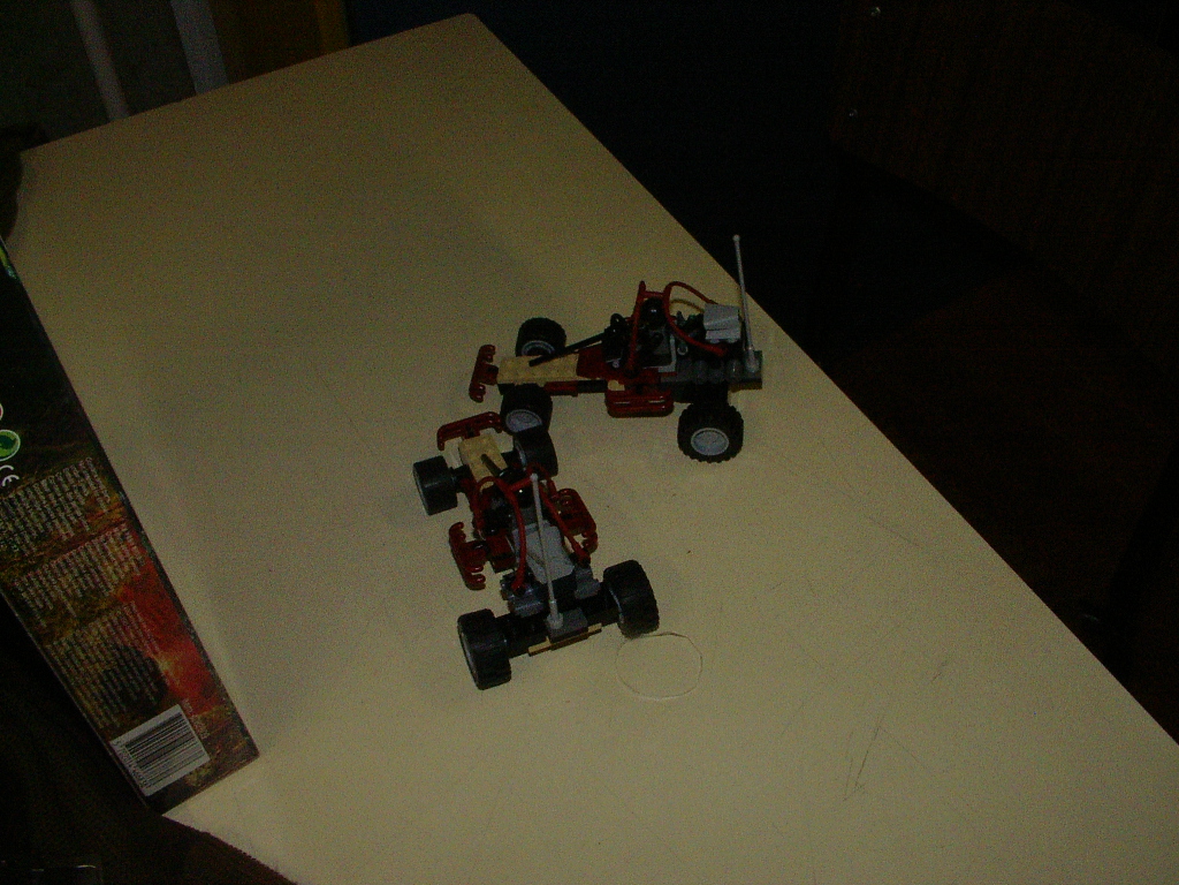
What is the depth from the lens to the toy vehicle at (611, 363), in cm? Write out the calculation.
Edges: (471, 400), (746, 290)
Actual size across the line of sight ≈ 13.6 cm
Size in the image = √((746 - 471)² + (400 - 290)²) = 296 px
Focal length ≈ 1290 px
Depth = focal length · actual size / size in the image = 1290 · 13.6 / 296 = 59.3 cm
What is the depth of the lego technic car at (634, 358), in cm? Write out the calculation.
Edges: (475, 358), (743, 430)
Actual size across the line of sight ≈ 12.8 cm
Size in the image = √((743 - 475)² + (430 - 358)²) = 278 px
Depth = focal length · actual size / size in the image = 1290 · 12.8 / 278 = 59.4 cm
